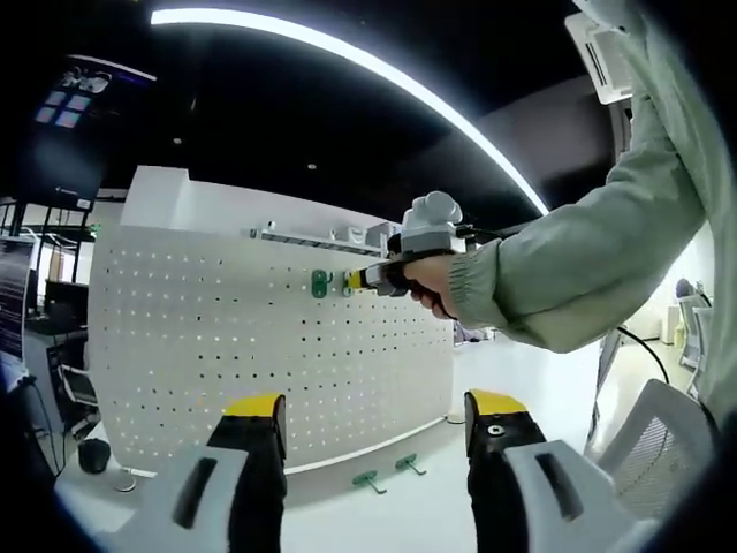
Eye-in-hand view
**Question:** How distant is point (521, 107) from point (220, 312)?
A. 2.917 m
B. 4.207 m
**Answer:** A.

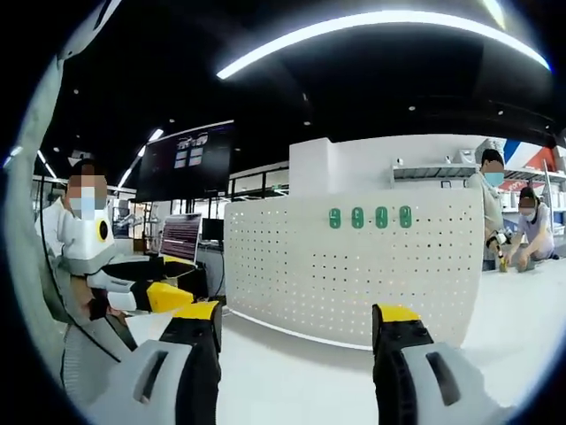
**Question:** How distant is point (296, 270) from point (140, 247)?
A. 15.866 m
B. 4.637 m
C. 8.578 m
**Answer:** B.

